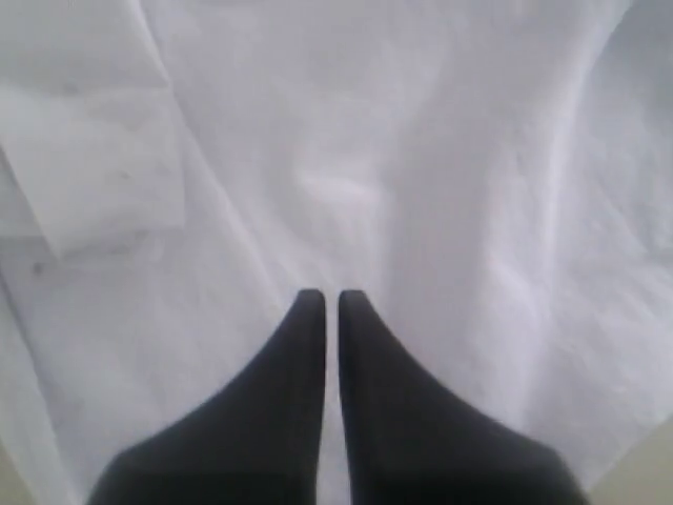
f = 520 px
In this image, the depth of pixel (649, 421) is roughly 22.0 cm.
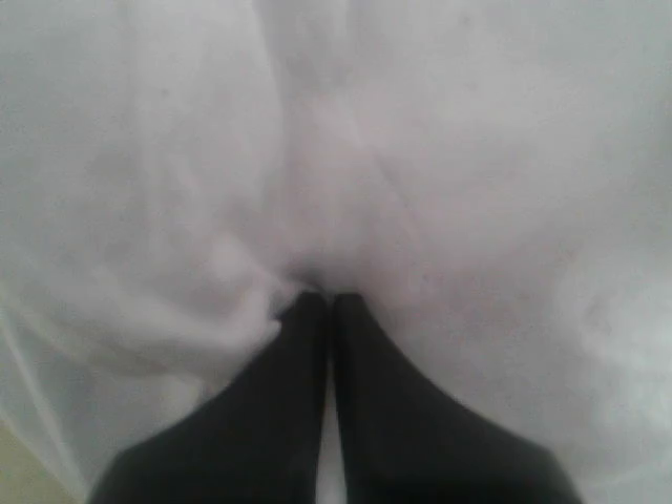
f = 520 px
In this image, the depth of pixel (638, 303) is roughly 13.6 cm.
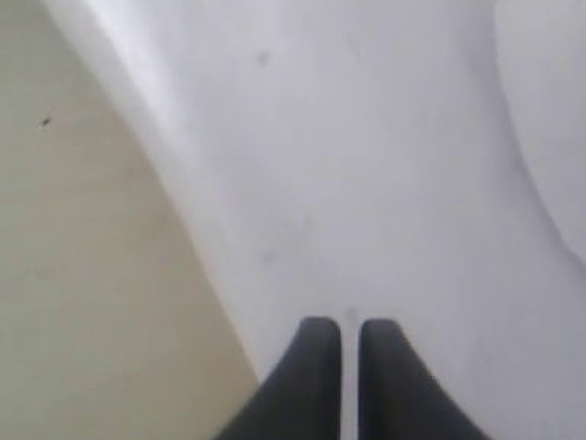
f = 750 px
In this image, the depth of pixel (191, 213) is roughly 18.6 cm.
